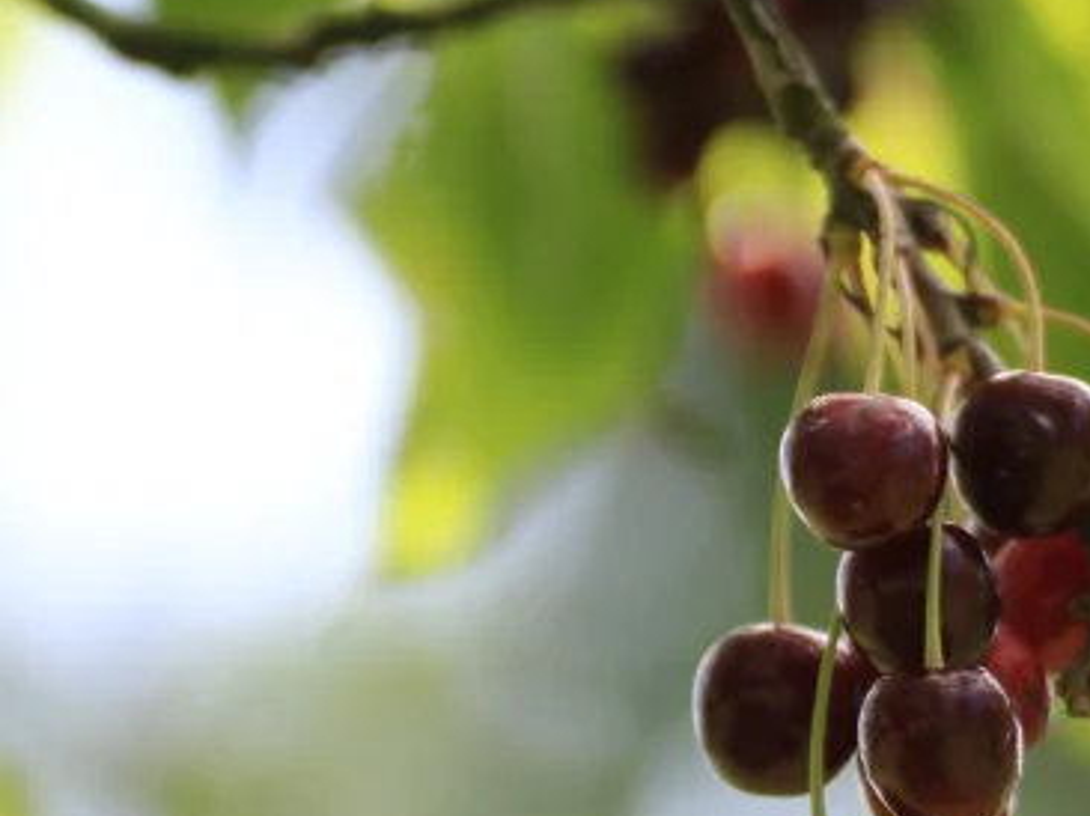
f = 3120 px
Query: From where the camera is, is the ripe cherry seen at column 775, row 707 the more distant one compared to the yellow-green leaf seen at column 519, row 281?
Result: Nope
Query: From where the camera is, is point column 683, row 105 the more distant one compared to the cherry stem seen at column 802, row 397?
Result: Yep
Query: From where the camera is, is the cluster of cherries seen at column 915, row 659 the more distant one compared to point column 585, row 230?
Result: Nope
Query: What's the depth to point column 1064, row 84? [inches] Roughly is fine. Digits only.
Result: 16
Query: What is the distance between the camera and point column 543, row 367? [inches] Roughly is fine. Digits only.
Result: 16
